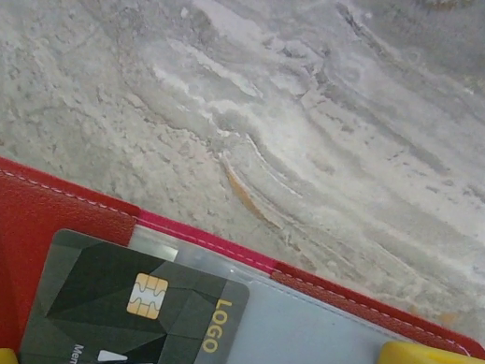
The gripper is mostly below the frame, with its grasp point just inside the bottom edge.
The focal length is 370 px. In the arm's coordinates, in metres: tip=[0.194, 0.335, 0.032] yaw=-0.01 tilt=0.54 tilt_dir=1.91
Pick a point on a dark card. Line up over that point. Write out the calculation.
Dark card: at (128, 346)
Going straight down, the gripper lands at: (202, 357)
Offset right in the picture: about -0.019 m
Offset up in the picture: about 0.004 m
Picture right, in the arm's axes = (cos(yaw), sin(yaw)) = (cos(-0.01), sin(-0.01)) = (1.000, -0.010)
Picture up, in the arm's axes = (-sin(yaw), cos(yaw)) = (0.010, 1.000)
Move = offset right * picture right + offset up * picture up = -0.019 * (1.000, -0.010) + 0.004 * (0.010, 1.000) = (-0.019, 0.004) m
Goal = tip + move = (0.194, 0.335) + (-0.019, 0.004) = (0.175, 0.339) m
Length of the move = sqrt((-0.019)^2 + 0.004^2) = 0.019 m
Lined up to begin with (within 0.02 m)? 0.019 < 0.02, so yes
